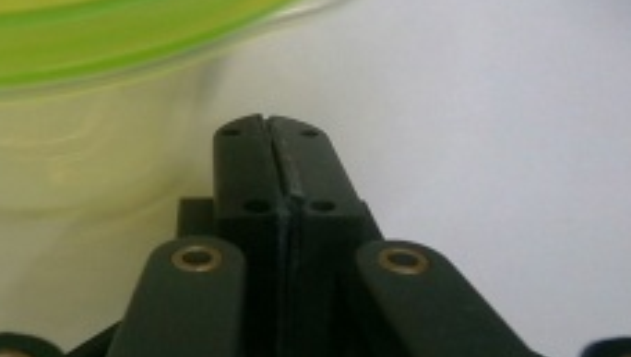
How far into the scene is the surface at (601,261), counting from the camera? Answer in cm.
about 13.0 cm
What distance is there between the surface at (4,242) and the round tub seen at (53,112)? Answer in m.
about 0.029 m
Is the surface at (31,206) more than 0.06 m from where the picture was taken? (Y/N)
Y
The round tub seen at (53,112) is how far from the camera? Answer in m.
about 0.115 m
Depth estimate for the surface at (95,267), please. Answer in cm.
about 10.3 cm
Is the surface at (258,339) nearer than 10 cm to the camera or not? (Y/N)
Y
